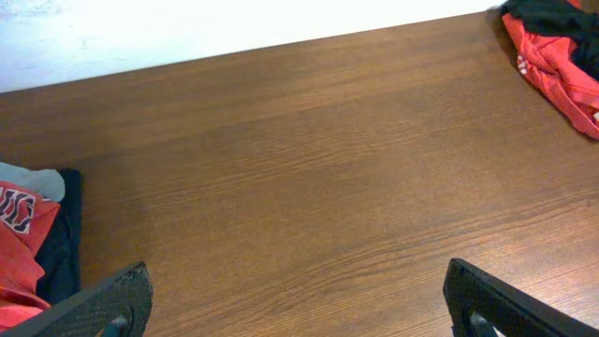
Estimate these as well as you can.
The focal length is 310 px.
what's the side-to-side gap from the fingers to the pale grey-green garment at (42, 181)
With respect to the gripper tips, the lateral displacement of the pale grey-green garment at (42, 181) is 30.0 cm left.
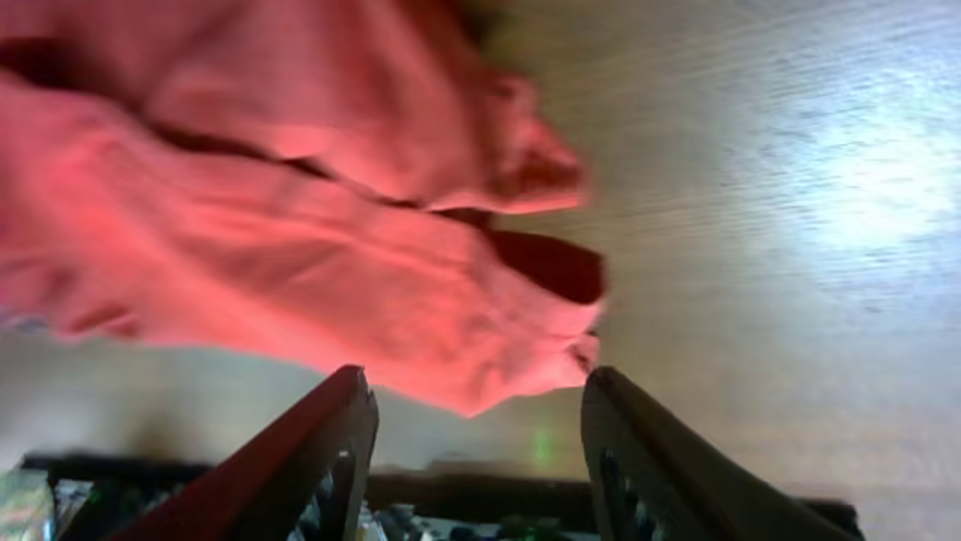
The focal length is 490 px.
what's the side-to-side gap from the fingers to the red cloth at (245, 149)
With respect to the gripper tips, the lateral displacement of the red cloth is 5.8 cm left.
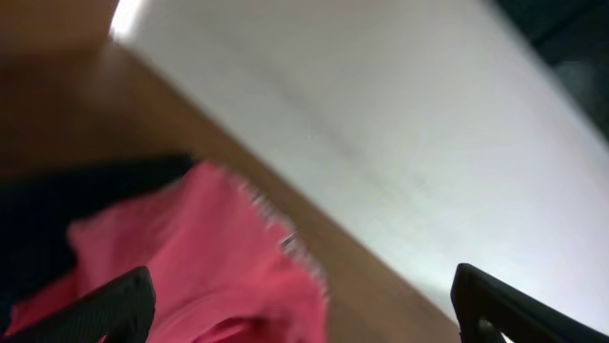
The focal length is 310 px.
what's the side-to-side gap from the fingers to the navy garment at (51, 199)
With respect to the gripper tips, the lateral displacement of the navy garment is 24.8 cm left.
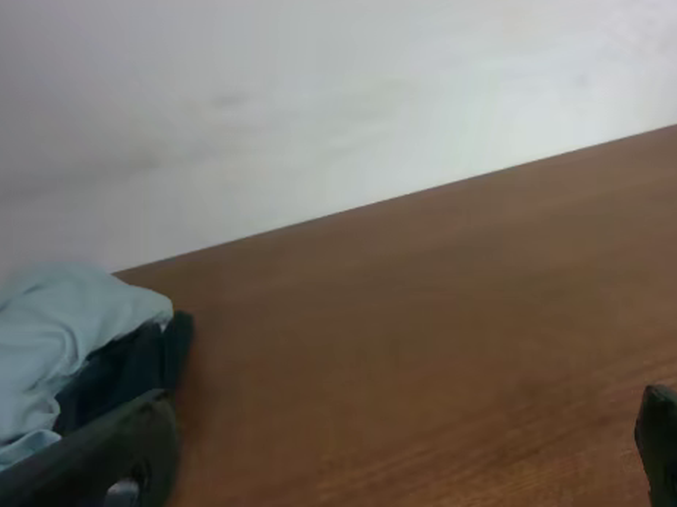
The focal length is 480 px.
what's the side-to-side gap from the fingers to the black garment at (138, 366)
With respect to the gripper tips, the lateral displacement of the black garment at (138, 366) is 19.9 cm left.
